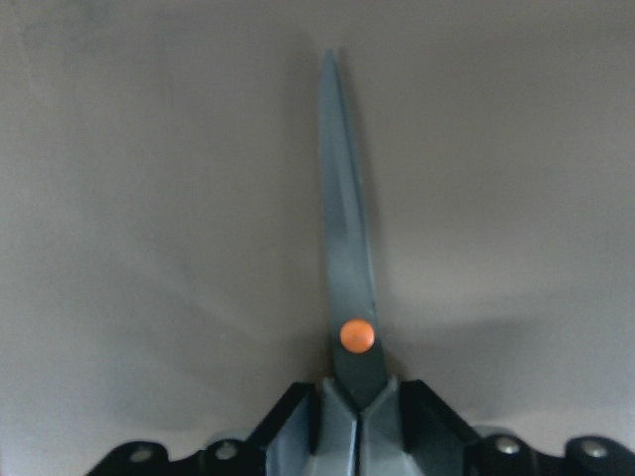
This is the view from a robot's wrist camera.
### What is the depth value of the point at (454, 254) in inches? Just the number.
5.6

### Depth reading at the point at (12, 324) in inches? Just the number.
5.6

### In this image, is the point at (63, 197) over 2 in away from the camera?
Yes

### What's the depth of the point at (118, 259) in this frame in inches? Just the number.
5.5

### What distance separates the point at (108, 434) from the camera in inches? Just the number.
5.9

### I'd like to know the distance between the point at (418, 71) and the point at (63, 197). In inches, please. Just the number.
4.3

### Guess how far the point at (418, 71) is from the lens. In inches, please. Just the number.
5.2

